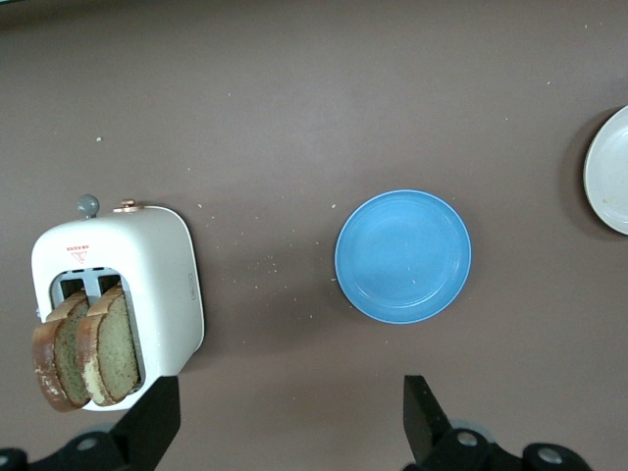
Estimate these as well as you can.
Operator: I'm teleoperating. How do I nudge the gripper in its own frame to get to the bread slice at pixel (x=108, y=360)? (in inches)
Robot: Move the gripper 7.8 inches left, 3.0 inches down and 8.0 inches forward.
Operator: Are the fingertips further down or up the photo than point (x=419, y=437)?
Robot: In the photo, the fingertips appear further up.
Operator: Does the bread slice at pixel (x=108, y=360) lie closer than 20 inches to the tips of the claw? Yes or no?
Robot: Yes
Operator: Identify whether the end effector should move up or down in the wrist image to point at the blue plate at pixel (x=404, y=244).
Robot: The answer is up.
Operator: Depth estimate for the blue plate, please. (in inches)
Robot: Approximately 22.2 inches.
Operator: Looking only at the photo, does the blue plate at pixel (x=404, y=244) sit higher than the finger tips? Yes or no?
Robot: Yes.
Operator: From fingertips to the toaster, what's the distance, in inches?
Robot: Approximately 12.3 inches.
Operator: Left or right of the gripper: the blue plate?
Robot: I'm going with right.
